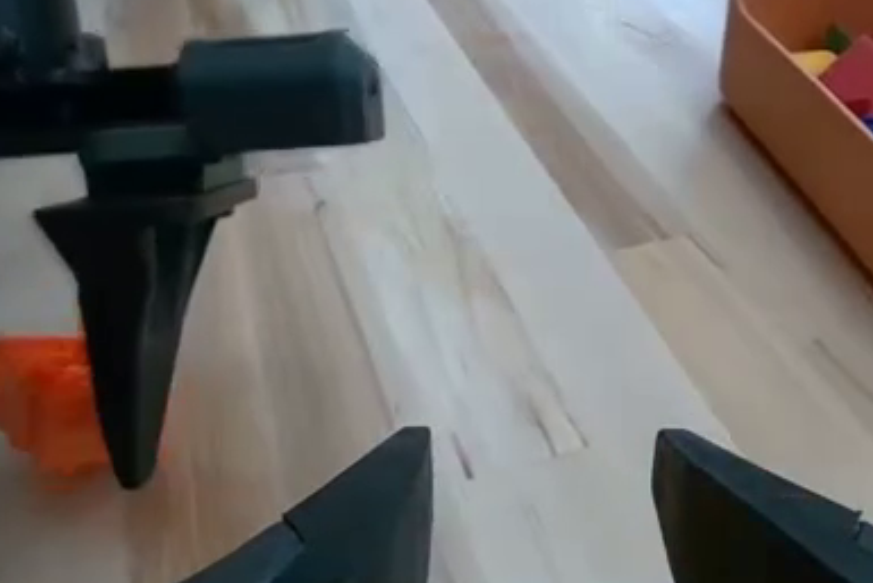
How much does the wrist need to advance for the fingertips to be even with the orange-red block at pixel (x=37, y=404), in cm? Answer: I'd say 7.1cm.
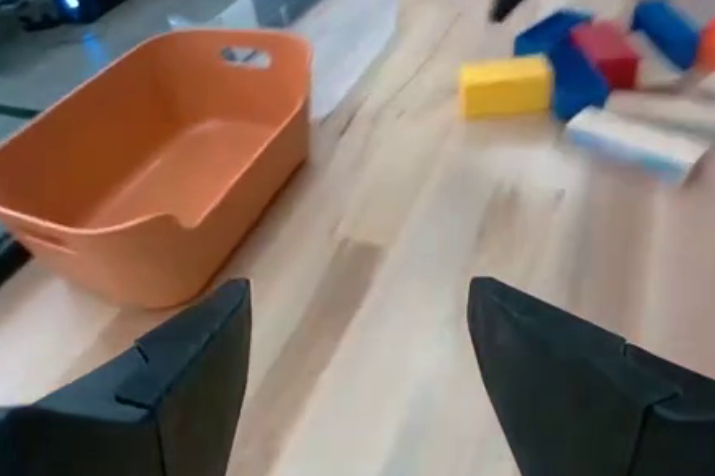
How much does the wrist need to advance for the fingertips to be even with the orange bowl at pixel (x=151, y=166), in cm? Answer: I'd say 29.7cm.
